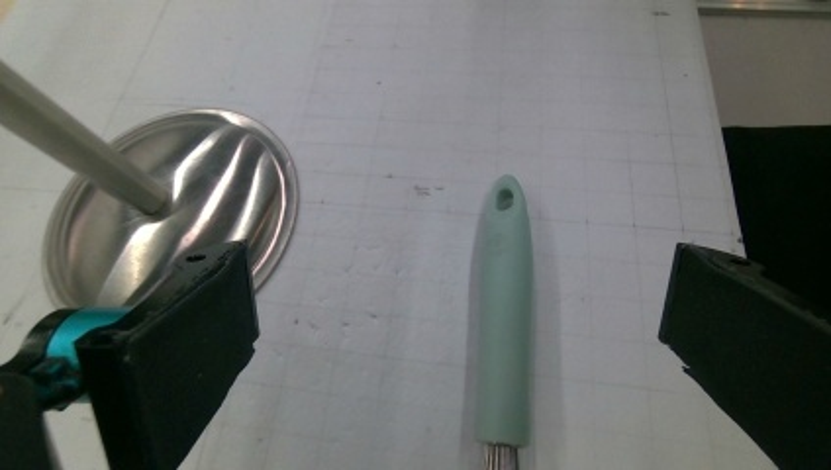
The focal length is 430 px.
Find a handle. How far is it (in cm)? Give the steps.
Pixel: (504, 314)
Opposite edges: (503, 443), (508, 177)
Size in pixels = √((508 - 503)² + (443 - 177)²) = 266 px
Actual size ≈ 12.3 cm
Distance = focal length × actual size / size in pixels = 430 × 12.3 / 266 = 19.9 cm
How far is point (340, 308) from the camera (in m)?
0.215
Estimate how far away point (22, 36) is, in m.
0.318
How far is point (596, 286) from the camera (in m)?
0.209
